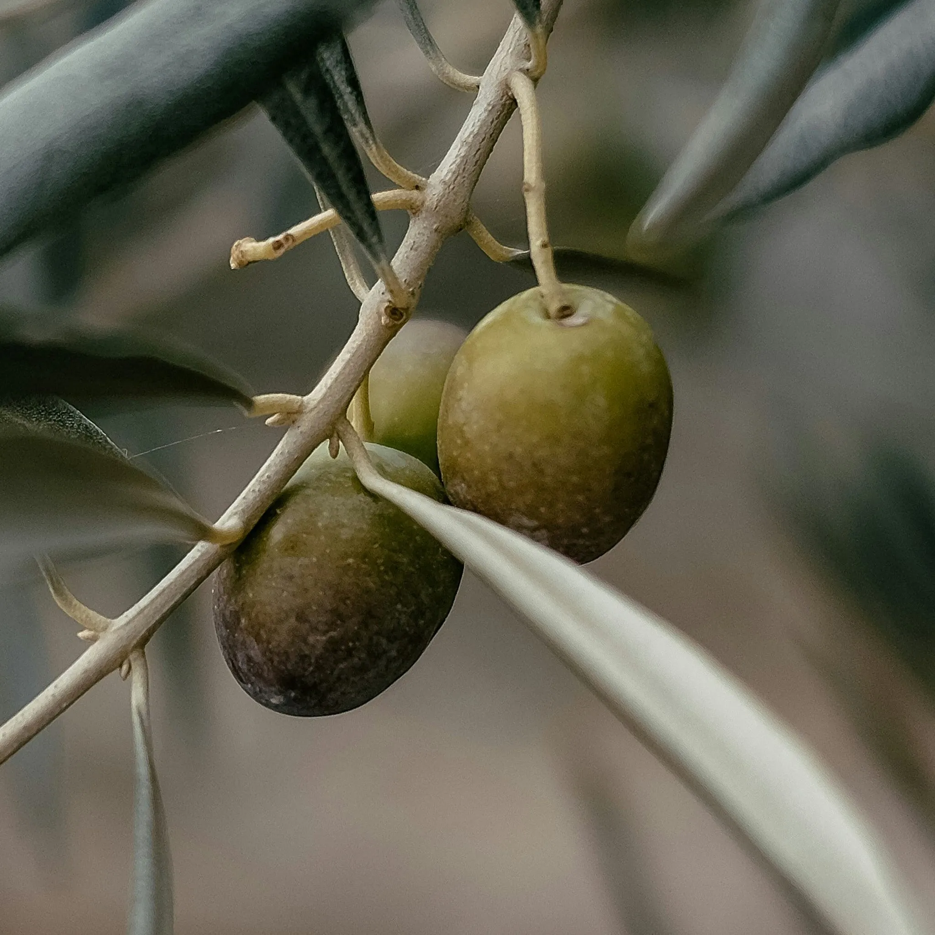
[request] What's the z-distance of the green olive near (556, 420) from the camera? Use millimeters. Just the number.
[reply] 105
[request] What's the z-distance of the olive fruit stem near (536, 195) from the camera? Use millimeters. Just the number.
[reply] 106
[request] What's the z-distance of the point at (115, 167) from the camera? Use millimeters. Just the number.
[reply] 85
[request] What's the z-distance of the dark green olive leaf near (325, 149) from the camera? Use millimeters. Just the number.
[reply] 92
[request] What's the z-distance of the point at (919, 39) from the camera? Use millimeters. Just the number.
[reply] 101
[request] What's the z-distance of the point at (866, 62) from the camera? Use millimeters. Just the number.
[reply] 105
